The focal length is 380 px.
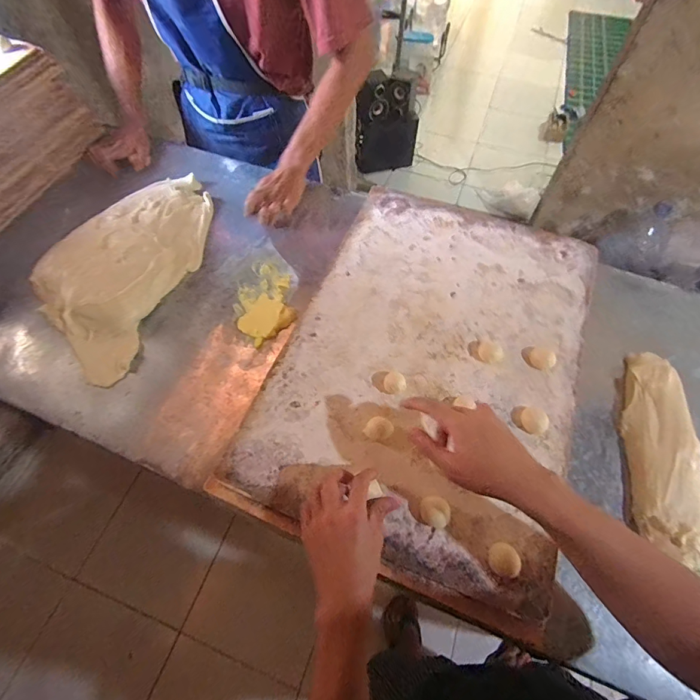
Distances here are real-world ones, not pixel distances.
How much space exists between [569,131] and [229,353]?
2560 millimetres

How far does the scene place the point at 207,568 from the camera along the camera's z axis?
1.225 meters

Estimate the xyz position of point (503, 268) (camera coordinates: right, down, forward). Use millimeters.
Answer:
(262, -139, 654)

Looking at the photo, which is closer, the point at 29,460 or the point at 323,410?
the point at 323,410

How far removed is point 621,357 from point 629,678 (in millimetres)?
425

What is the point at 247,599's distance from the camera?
1229 millimetres

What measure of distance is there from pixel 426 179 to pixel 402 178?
14.6 centimetres

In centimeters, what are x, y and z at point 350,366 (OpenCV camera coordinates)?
(0.0, 2.4, 57.0)

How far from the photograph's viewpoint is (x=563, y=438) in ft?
1.684

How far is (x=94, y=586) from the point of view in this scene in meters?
1.224

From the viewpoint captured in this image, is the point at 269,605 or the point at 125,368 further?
the point at 269,605

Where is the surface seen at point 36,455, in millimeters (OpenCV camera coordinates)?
(-1154, 387, 1411)

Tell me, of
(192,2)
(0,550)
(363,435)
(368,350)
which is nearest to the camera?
(363,435)

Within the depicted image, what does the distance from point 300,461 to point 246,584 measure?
3.293 feet

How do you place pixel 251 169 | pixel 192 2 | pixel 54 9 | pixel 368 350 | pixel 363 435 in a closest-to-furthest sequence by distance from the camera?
pixel 363 435 < pixel 368 350 < pixel 192 2 < pixel 251 169 < pixel 54 9

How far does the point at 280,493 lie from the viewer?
18.88 inches

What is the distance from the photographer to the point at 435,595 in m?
0.432

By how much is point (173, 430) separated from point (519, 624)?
1.655ft

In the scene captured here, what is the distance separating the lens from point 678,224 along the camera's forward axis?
1582 mm

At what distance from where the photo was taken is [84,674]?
1.085 m

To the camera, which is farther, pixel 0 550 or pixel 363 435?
pixel 0 550

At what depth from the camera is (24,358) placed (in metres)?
0.629

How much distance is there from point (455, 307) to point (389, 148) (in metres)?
1.781
